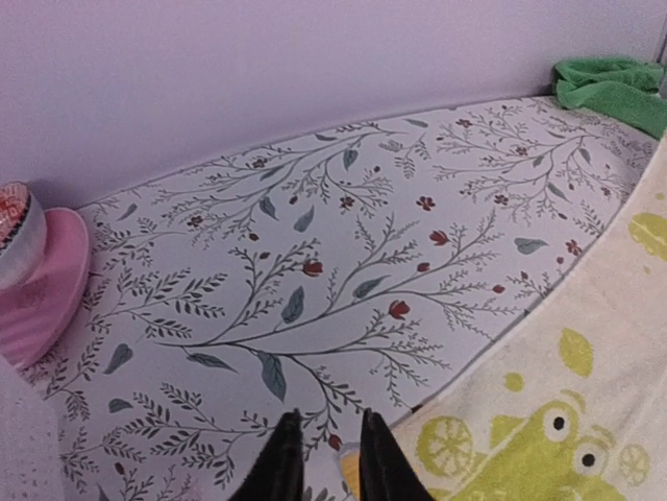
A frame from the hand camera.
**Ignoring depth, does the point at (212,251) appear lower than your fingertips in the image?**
no

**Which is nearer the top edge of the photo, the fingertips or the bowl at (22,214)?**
the bowl at (22,214)

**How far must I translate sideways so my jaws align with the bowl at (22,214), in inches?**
11.4 in to the left

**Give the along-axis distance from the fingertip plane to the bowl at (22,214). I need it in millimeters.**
171 mm

